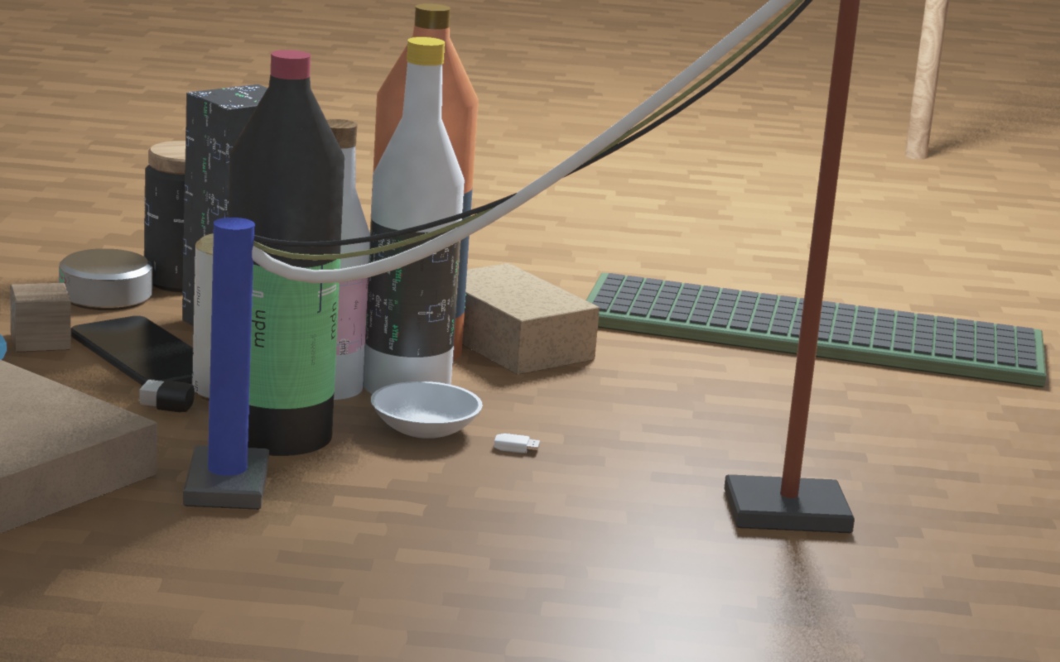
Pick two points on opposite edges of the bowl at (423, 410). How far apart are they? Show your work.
Actual span ≈ 8.9 cm
Opposite edges: (375, 410), (479, 410)
Span in the image = 479 - 375 = 104 px
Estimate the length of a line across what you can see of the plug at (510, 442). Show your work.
Actual span ≈ 3.5 cm
Opposite edges: (494, 441), (538, 446)
Span in the image = √((538 - 494)² + (446 - 441)²) = 44 px
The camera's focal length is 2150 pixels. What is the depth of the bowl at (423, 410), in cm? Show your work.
Distance = focal length · actual span / span in the image = 2150 · 8.9 / 104 = 184.0 cm
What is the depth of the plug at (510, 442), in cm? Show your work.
Distance = focal length · actual span / span in the image = 2150 · 3.5 / 44 = 171.0 cm
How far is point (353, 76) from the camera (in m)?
2.925
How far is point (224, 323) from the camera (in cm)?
156.4
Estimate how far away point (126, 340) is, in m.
1.877
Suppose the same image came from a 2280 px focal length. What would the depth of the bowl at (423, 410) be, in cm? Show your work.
Distance = focal length · actual span / span in the image = 2280 · 8.9 / 104 = 195.1 cm
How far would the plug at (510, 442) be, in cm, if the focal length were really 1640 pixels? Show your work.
Distance = focal length · actual span / span in the image = 1640 · 3.5 / 44 = 130.5 cm
